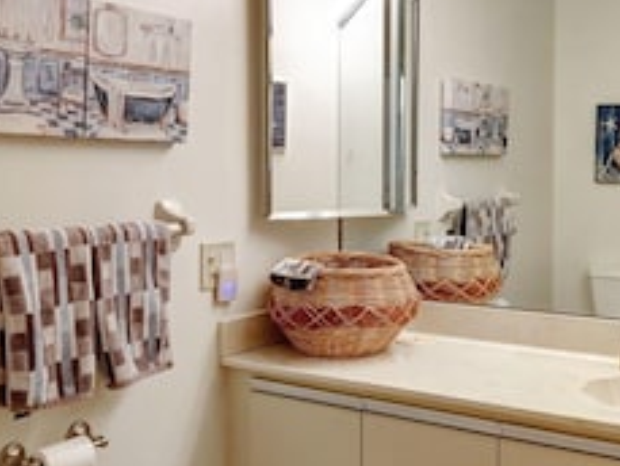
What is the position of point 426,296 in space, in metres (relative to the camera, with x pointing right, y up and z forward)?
(0.36, -0.19, 2.44)

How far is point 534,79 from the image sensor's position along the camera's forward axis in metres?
2.23

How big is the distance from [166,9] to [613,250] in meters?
1.31

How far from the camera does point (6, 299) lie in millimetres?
1585

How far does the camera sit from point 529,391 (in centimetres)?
181

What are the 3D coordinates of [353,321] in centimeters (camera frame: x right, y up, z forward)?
(12, -23, 213)

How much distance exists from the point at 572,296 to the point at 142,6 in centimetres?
136

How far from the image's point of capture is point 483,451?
1.73 metres

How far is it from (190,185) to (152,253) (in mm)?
296

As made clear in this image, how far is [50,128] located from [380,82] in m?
1.09

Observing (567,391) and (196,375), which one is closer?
(567,391)

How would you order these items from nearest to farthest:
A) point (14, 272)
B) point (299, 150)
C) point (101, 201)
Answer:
point (14, 272) < point (101, 201) < point (299, 150)

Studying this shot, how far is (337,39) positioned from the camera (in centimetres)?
237

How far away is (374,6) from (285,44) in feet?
1.19

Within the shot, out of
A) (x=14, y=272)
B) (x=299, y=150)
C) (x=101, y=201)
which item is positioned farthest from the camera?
(x=299, y=150)

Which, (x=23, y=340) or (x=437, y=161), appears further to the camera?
(x=437, y=161)

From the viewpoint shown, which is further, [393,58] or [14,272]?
[393,58]

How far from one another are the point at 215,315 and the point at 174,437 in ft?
1.05

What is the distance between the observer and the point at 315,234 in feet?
8.13

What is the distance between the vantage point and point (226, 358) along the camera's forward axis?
2.20 metres

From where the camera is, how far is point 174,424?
82.1 inches

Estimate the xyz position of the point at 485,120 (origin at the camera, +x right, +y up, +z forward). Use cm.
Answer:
(52, 33, 233)

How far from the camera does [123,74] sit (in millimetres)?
1854
